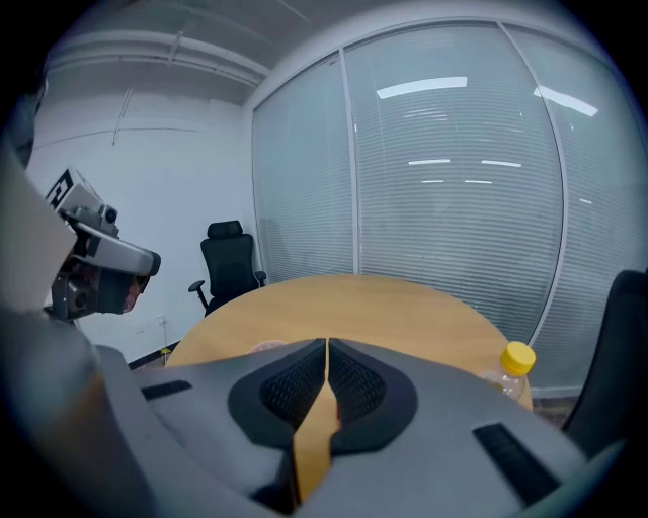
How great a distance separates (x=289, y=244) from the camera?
1243 mm

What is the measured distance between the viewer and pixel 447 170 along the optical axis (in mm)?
530

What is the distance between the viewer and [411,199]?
0.67 metres

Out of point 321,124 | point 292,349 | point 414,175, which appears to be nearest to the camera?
point 292,349

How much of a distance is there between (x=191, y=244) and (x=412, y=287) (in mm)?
1779

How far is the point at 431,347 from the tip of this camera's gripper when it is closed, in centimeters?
36.8

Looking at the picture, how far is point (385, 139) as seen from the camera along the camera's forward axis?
2.137 ft

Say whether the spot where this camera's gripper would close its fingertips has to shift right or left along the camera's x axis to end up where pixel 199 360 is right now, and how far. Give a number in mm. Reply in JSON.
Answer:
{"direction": "left", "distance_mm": 308}

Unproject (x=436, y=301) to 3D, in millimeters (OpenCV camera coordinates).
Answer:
(426, 153, 505)

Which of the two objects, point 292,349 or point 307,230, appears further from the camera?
point 307,230

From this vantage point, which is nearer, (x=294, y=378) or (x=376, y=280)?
(x=294, y=378)

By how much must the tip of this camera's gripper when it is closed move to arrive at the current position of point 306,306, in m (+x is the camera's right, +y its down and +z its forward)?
(-0.067, 0.111, 0.451)

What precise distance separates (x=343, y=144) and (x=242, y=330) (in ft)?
3.46

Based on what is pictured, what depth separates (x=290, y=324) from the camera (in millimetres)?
451

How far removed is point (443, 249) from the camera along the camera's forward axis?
2.059 feet

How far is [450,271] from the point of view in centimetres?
62.8

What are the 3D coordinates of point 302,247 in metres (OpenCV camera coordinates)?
(-0.183, -0.114, 1.164)

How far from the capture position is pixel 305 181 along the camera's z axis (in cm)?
100.7

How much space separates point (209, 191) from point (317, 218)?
1.18m

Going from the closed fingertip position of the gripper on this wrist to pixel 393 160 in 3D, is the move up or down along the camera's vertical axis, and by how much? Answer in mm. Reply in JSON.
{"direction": "up", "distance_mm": 576}

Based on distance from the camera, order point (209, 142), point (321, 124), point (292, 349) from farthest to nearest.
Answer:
point (209, 142) > point (321, 124) > point (292, 349)

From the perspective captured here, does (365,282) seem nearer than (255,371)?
No

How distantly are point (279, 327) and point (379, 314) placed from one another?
319 mm

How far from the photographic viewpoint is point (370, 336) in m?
0.38

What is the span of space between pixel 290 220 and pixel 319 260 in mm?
409

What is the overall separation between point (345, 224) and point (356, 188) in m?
0.22

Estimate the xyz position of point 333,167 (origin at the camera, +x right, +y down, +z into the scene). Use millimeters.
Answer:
(47, -590, 862)
